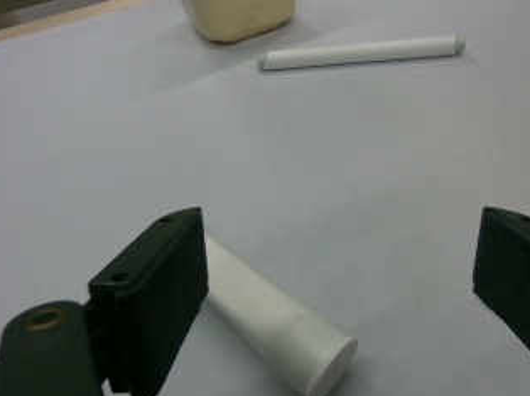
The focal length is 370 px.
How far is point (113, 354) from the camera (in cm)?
6.6
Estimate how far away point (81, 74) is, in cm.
29.2
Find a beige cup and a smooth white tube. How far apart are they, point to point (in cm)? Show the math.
Beige cup: pixel (230, 21), depth ~ 27.9 cm
Smooth white tube: pixel (443, 46), depth ~ 25.9 cm
Gap across the image ~ 15.8 cm
Depth gap = 27.9 - 25.9 = 2.0 cm
Straight-line distance = sqrt(gap across the image**2 + depth gap**2) = sqrt(15.8**2 + 2.0**2) = 15.9 cm
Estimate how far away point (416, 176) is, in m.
0.195
